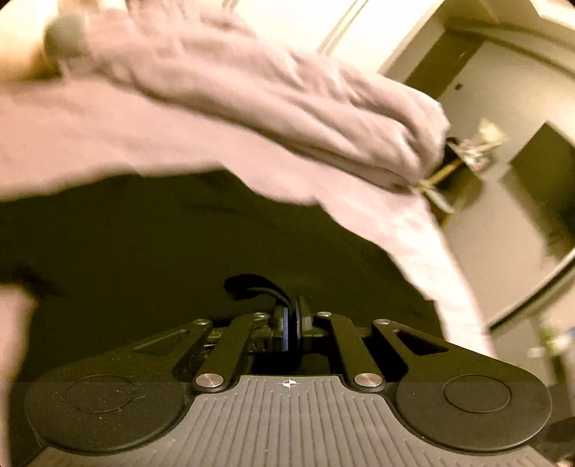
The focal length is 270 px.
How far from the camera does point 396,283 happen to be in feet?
1.253

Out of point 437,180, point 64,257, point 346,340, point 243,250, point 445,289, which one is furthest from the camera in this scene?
point 437,180

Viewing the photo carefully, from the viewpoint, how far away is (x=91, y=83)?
33.4 cm

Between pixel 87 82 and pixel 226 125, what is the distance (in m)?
0.300

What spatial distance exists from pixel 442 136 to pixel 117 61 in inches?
30.91

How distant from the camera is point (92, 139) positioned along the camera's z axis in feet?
0.867

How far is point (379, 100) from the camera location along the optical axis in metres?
0.569

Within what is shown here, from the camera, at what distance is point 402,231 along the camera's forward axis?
20.02 inches

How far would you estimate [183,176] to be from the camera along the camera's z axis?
298 mm

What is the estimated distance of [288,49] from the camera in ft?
1.897

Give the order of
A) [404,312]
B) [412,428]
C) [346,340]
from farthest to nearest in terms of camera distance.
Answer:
[404,312], [346,340], [412,428]

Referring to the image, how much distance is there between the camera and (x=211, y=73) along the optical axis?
44.1cm

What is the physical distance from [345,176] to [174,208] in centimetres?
40.5

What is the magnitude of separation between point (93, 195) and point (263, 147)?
0.319 m

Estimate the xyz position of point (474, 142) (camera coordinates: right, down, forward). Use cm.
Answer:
(143.6, -73.7, 159.9)

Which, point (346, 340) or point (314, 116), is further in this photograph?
point (314, 116)

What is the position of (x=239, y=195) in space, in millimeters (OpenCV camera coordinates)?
(-59, -51, 322)

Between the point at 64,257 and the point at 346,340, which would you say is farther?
the point at 64,257

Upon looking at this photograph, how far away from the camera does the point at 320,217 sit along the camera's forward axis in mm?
389

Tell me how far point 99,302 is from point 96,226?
0.080 metres

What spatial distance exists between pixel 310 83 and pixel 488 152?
180.0 centimetres

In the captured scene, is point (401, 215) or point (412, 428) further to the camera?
point (401, 215)

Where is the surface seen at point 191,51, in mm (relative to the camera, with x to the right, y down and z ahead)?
(-199, -383, 429)
